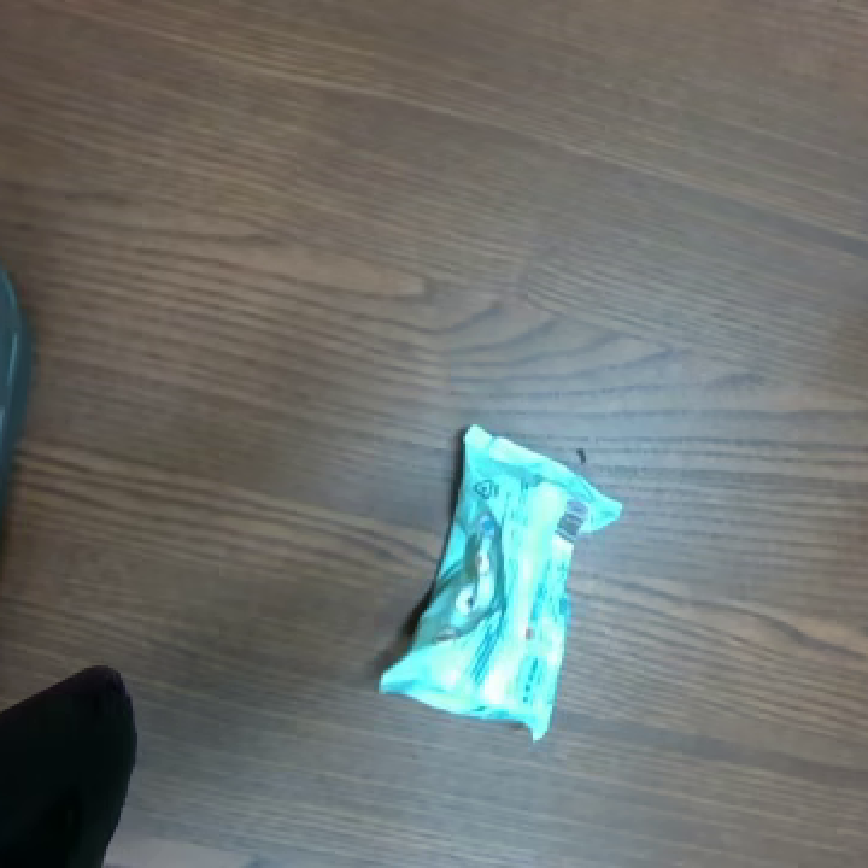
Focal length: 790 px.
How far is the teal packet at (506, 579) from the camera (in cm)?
36.7
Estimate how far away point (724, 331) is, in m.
0.419
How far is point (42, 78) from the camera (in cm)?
36.8
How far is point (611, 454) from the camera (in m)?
0.401
